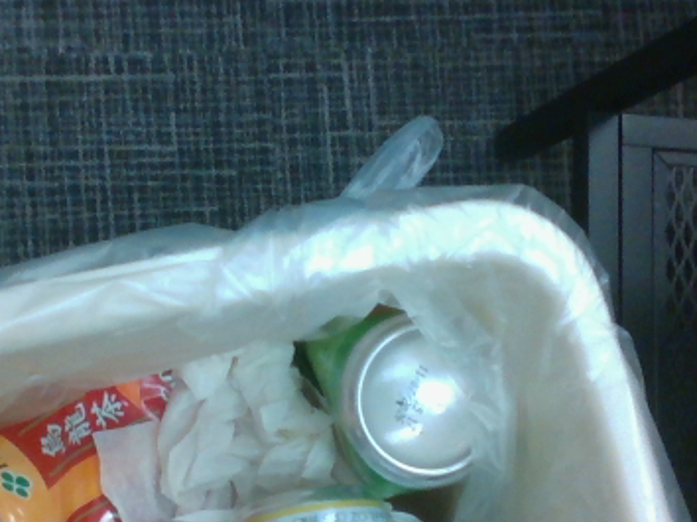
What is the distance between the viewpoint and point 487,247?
37.1 cm

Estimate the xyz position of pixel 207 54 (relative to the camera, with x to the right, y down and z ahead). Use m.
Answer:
(-0.066, -0.097, 0.560)

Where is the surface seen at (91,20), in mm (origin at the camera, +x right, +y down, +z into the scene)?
(-118, -110, 545)

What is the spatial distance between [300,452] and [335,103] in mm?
198

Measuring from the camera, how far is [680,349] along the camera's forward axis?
24.01 inches

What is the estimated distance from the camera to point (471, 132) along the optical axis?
0.59 metres

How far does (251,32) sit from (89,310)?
0.888 feet

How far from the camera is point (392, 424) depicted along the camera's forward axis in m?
0.40

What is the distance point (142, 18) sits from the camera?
21.76 inches

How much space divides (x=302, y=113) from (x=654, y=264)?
0.19 m

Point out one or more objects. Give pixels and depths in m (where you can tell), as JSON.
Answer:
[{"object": "upturned can", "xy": [410, 402], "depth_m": 0.403}, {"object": "clear liner", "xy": [493, 357]}]

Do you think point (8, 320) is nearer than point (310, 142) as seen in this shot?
Yes

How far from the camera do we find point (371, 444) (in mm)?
398

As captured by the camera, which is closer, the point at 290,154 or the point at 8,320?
the point at 8,320

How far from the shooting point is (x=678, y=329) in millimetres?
611

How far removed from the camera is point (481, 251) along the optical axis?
37.0 cm

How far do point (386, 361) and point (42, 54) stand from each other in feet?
0.79
